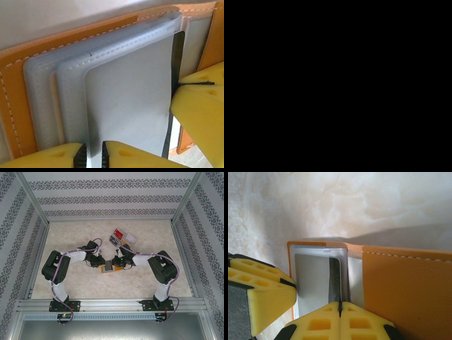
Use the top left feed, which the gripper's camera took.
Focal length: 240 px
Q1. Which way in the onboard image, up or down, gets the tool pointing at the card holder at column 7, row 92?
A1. up

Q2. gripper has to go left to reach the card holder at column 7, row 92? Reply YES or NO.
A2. YES

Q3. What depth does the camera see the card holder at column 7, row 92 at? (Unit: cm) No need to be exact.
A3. 7

